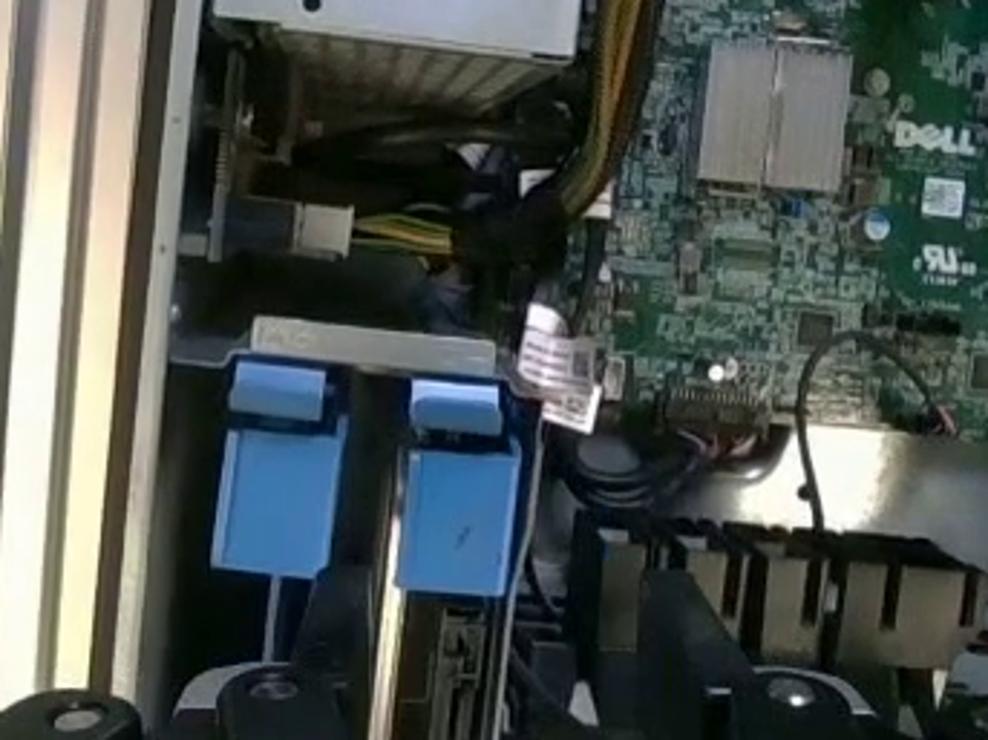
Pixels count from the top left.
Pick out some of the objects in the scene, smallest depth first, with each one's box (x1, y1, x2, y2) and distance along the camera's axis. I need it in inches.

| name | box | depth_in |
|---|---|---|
| blue drive bracket | [210, 360, 349, 579] | 8.1 |
| blue drive bracket | [398, 380, 521, 599] | 8.2 |

